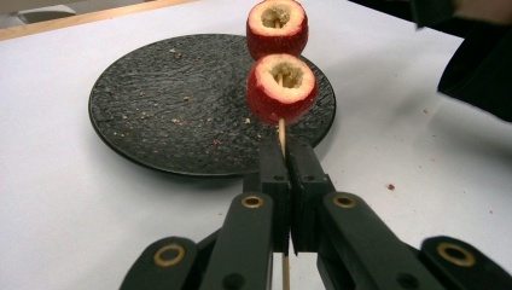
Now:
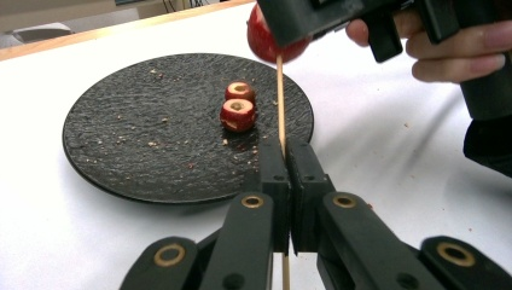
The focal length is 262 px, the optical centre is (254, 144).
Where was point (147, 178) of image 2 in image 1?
[174, 152]
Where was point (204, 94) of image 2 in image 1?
[224, 75]
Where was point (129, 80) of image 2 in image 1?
[149, 58]
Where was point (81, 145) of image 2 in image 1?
[107, 119]
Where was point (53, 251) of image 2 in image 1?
[85, 220]
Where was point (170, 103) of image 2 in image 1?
[191, 82]
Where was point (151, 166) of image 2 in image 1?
[176, 141]
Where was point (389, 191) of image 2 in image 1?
[410, 173]
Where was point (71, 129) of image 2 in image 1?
[97, 104]
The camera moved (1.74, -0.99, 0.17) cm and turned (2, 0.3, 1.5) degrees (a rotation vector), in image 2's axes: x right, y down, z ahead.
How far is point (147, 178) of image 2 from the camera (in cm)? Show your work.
Match in image 1: (174, 152)
Lens distortion: small
Corrected for the turn = (174, 152) rotated by (-2, -0.3, -1.5) degrees = (173, 163)
Shift in x = 173 - 147 = 26 px
Pixels from centre = 173 - 254 = -81 px
Depth = (focal length * move right - pixels from centre * move ahead) / shift = (262 * 1.74 - (-81) * 0.17) / 26 = (455.88 - (-13.77)) / 26 = 469.65 / 26 = 18.1 cm
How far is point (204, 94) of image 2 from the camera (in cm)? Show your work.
Match in image 1: (224, 75)
Lens distortion: small
Corrected for the turn = (224, 75) rotated by (-2, -0.3, -1.5) degrees = (221, 85)
Shift in x = 221 - 204 = 17 px
Pixels from centre = 221 - 254 = -33 px
Depth = (focal length * move right - pixels from centre * move ahead) / shift = (262 * 1.74 - (-33) * 0.17) / 17 = (455.88 - (-5.61)) / 17 = 461.49 / 17 = 27.1 cm
